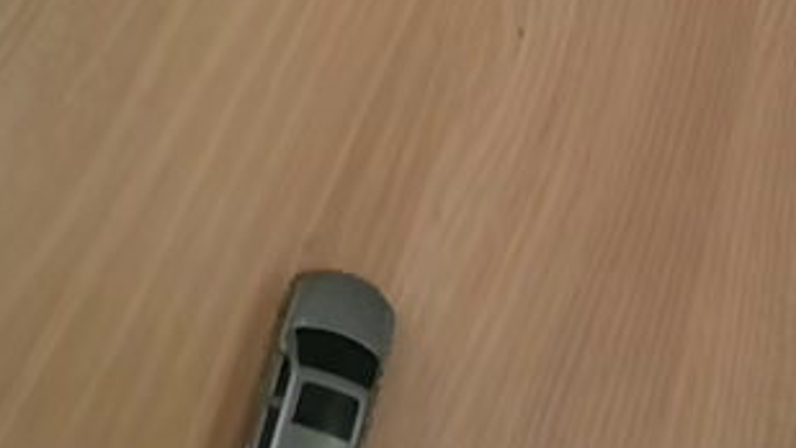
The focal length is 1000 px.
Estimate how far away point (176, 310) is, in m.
0.23
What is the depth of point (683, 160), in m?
0.30
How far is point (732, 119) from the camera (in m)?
0.31
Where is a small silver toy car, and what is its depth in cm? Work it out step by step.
Position in the image: (325, 366)
Edge pixels: (265, 382), (369, 413)
Size in pixels = √((369 - 265)² + (413 - 382)²) = 109 px
True size ≈ 2.4 cm
Distance = focal length × true size / size in pixels = 1000 × 2.4 / 109 = 22.0 cm
